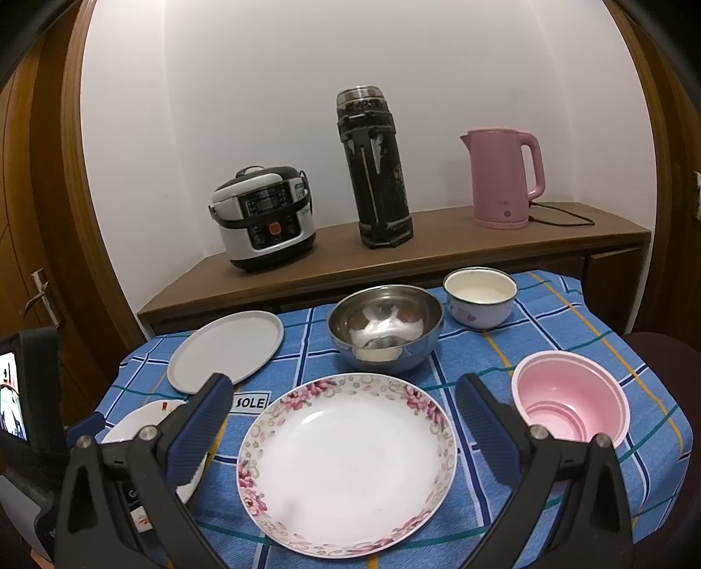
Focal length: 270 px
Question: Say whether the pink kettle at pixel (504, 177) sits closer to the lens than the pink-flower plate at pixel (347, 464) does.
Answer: no

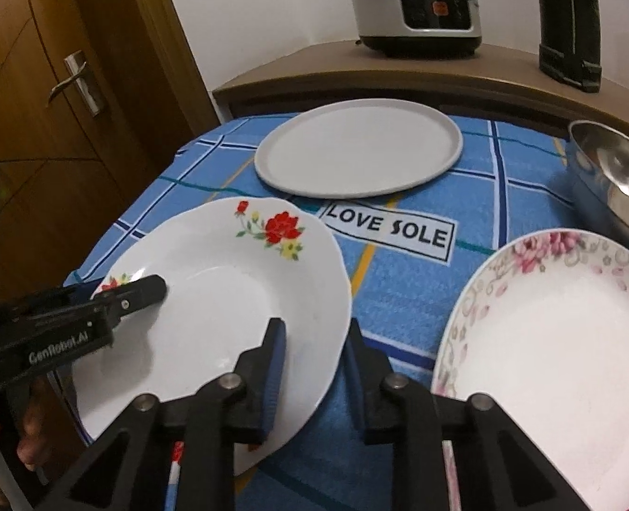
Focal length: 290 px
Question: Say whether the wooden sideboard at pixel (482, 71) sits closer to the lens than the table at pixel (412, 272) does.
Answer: no

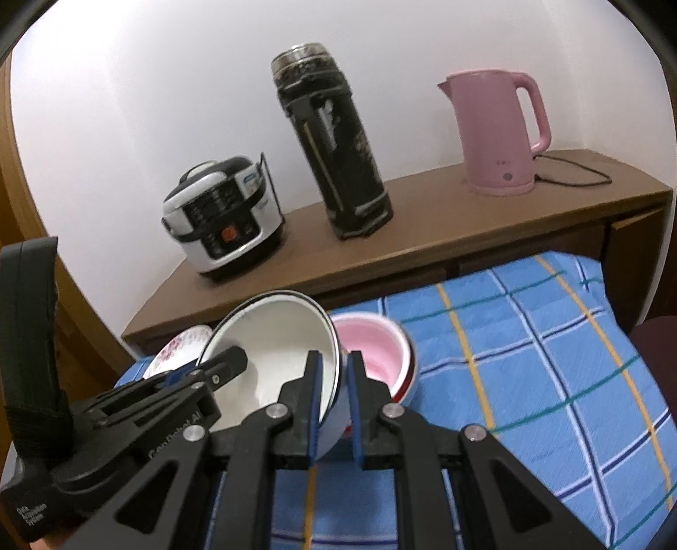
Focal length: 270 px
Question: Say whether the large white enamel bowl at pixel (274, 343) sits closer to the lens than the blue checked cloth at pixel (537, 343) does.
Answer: yes

